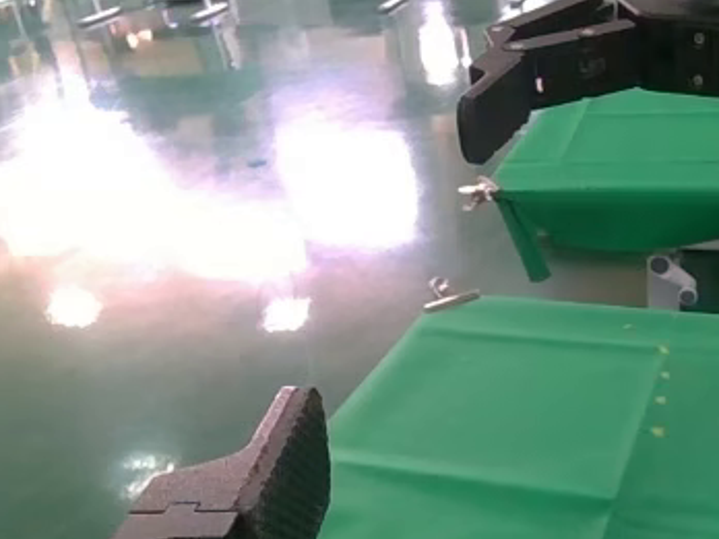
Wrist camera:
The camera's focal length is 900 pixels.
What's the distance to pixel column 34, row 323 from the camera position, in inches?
94.0 in

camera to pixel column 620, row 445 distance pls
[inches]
32.6 in

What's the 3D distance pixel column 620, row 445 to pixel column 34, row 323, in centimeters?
186.1 cm

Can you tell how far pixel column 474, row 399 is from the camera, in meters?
0.920 m

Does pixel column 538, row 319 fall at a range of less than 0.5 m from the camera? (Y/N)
N

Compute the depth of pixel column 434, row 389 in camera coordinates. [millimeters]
942 mm

